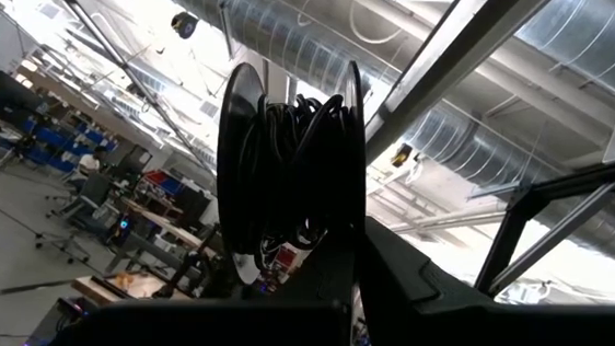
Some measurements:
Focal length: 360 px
z offset pixel <571, 157> from pixel <350, 225>: 232 cm
